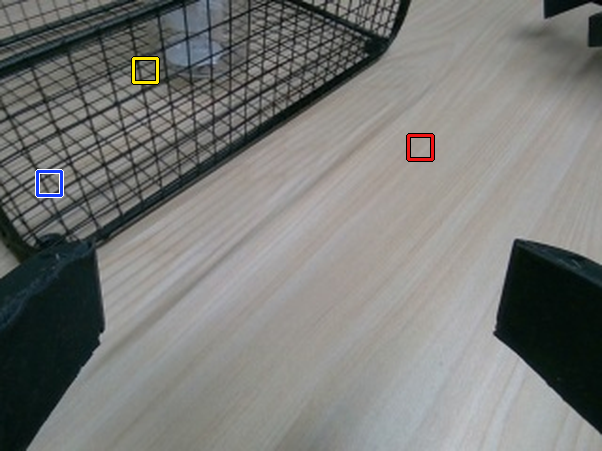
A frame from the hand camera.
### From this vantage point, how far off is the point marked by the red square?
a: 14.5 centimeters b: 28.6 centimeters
b

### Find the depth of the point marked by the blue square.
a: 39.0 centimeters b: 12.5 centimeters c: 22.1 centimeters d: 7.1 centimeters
c

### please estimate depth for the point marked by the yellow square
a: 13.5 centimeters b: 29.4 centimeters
b

